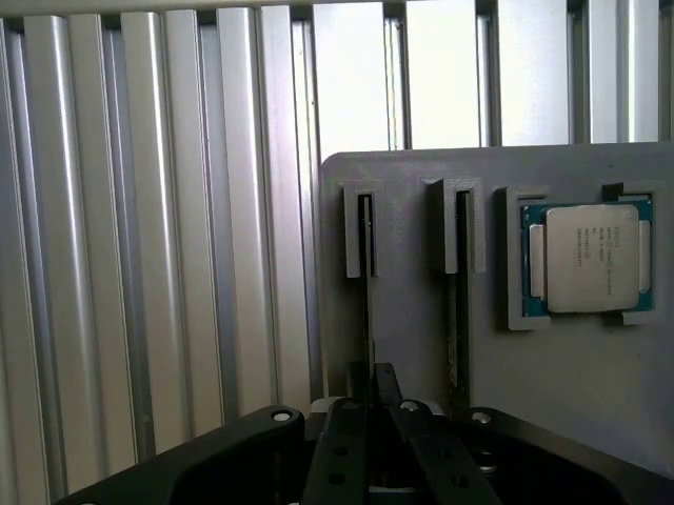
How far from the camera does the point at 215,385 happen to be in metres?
0.182

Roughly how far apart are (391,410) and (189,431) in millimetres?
114

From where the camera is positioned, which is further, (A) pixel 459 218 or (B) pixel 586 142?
(B) pixel 586 142

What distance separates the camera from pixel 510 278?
16.2 cm

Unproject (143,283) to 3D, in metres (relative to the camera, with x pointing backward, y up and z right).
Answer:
(-0.179, -0.011, -0.084)

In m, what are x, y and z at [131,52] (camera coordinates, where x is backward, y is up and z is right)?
(-0.174, 0.087, -0.087)

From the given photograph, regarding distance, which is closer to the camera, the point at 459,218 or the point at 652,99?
the point at 459,218

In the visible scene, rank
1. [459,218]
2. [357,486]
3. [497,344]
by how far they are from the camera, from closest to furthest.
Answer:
1. [357,486]
2. [459,218]
3. [497,344]

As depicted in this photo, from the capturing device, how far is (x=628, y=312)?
0.164 metres

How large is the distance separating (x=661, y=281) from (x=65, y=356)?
251 millimetres

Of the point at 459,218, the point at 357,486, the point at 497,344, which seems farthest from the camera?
the point at 497,344

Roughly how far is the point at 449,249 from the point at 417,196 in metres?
0.031

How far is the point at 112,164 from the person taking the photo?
0.177 meters

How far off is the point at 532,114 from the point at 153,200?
0.550ft

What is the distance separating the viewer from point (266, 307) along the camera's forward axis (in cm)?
18.1

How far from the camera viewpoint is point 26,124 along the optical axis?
17.6 centimetres

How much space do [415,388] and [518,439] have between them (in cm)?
8.4

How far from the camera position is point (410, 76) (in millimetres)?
176

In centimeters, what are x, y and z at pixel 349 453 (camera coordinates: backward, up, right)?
(-8.4, -4.0, 0.3)

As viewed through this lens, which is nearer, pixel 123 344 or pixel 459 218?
pixel 459 218

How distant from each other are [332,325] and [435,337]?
4.3cm

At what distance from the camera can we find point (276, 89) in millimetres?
176

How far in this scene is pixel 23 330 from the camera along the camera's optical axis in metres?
0.179
